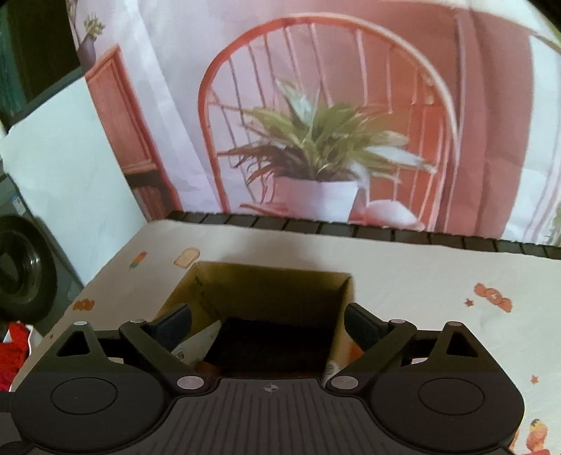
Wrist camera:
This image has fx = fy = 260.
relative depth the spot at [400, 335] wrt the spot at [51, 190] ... -82.6 centimeters
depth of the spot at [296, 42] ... 26.4 centimeters
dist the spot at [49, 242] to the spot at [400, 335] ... 152.8 centimeters
